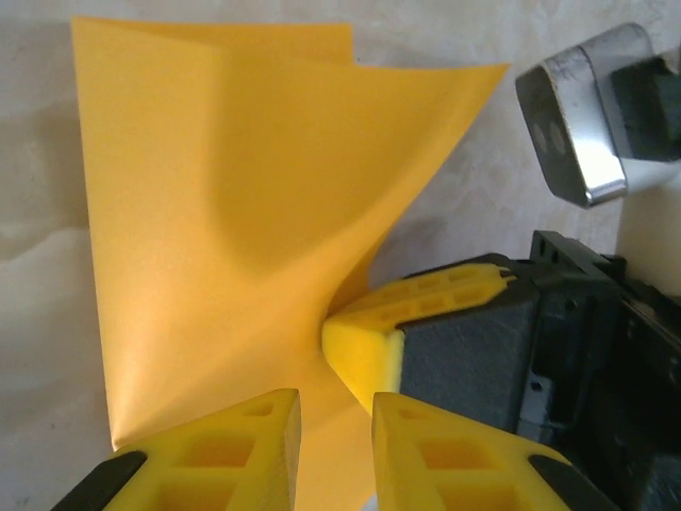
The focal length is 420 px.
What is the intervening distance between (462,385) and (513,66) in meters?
0.167

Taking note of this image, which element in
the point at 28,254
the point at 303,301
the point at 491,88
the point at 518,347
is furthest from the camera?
the point at 491,88

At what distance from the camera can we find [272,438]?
6.9 centimetres

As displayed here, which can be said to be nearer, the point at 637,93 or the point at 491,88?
the point at 637,93

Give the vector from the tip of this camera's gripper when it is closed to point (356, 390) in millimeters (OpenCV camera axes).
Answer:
(7, 8, 40)

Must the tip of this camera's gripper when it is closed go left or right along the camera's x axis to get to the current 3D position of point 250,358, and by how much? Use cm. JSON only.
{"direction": "left", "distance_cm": 2.6}

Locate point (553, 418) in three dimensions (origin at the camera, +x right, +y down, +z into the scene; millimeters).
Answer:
(63, 46, 119)

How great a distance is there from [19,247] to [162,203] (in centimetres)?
2.9

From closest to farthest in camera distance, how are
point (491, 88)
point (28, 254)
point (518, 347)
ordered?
point (28, 254)
point (518, 347)
point (491, 88)

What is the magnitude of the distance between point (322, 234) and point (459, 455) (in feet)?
0.263

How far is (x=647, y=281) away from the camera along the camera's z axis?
118 millimetres

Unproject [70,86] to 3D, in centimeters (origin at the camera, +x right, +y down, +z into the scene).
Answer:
(-5.4, -3.5, 8.5)

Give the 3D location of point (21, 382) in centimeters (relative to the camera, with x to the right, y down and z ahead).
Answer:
(-6.7, 2.7, 8.9)

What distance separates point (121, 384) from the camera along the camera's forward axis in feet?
0.339

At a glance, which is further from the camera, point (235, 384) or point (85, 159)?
point (235, 384)

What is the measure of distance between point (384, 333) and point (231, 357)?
4.6cm

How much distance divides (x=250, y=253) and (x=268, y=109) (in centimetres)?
3.9

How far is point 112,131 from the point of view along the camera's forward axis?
0.089m

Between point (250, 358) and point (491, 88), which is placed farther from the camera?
point (491, 88)

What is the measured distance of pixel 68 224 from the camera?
8.9 centimetres

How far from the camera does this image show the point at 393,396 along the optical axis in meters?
0.086

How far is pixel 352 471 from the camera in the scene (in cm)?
18.0

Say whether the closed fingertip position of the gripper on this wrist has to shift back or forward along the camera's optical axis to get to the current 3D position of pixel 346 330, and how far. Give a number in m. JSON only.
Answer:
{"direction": "forward", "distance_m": 0.039}

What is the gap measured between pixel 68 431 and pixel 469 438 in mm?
91

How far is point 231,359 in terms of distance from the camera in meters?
0.124

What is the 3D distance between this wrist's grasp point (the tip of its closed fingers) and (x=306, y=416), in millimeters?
64

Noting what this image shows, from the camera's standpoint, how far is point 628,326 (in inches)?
4.30
